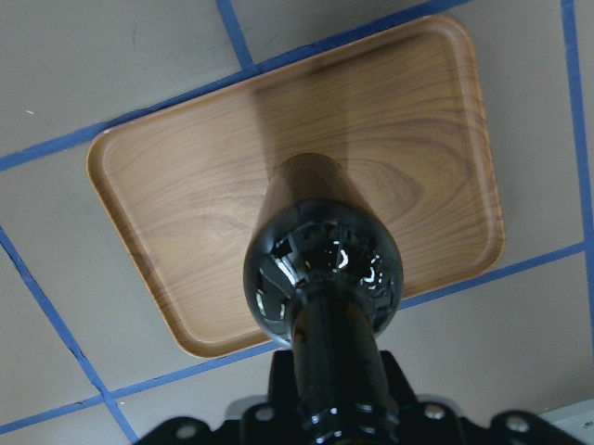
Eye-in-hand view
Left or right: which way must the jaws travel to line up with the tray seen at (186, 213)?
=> It's left for the tray seen at (186, 213).
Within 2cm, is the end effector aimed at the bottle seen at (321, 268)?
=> Nope.
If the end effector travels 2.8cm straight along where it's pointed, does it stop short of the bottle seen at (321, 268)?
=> Nope.
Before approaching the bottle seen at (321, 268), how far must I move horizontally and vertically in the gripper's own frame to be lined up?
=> It's 3mm left and 38mm up.
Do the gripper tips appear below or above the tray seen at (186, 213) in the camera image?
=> In the camera image, the gripper tips are below the tray seen at (186, 213).
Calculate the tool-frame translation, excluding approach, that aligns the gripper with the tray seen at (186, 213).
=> You'd move 107mm left and 45mm up.
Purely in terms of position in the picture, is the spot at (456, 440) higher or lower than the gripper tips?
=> In the picture, the spot at (456, 440) appears lower than the gripper tips.
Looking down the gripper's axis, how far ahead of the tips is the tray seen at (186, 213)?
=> I'd say 202mm.
